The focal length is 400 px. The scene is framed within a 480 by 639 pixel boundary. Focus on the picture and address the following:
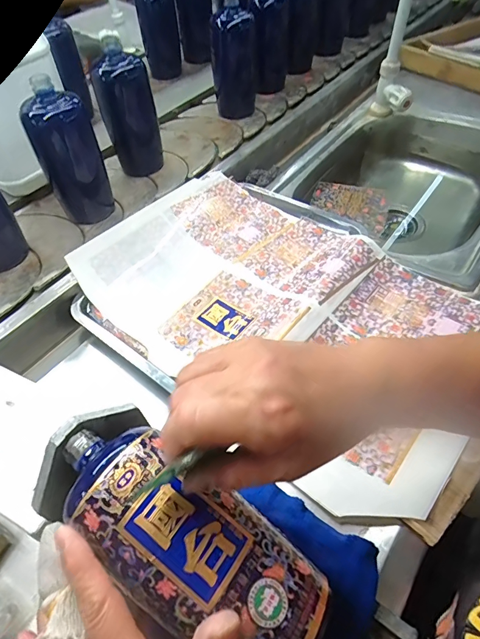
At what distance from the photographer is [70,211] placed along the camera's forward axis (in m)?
0.601

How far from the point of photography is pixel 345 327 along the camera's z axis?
0.464 metres

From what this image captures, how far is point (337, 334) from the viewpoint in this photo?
45.9 cm

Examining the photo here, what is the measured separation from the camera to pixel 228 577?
0.717 feet

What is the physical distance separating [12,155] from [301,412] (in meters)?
0.618

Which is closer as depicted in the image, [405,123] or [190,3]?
[405,123]

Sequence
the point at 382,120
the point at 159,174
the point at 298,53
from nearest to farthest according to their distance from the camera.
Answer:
the point at 159,174, the point at 382,120, the point at 298,53

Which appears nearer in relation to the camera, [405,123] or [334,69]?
[405,123]

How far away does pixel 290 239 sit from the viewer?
0.574m

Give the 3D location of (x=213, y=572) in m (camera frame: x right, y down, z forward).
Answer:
(-0.015, 0.139, 0.218)

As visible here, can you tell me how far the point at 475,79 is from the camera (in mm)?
892

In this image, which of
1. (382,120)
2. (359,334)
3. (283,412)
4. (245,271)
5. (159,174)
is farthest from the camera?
(382,120)

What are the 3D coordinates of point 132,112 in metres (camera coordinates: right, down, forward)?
(-0.167, -0.321, 0.618)

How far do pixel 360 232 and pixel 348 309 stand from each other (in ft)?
0.421

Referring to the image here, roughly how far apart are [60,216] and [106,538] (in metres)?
0.532

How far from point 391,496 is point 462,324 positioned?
22.3 centimetres

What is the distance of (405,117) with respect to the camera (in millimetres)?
817

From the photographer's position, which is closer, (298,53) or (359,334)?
(359,334)

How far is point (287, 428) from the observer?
0.184 meters

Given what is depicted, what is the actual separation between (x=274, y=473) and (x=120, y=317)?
1.148 feet

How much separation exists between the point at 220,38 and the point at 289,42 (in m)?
0.233

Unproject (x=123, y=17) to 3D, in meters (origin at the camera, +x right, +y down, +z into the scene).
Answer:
(-0.321, -0.830, 1.096)

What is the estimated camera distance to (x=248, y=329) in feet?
1.524
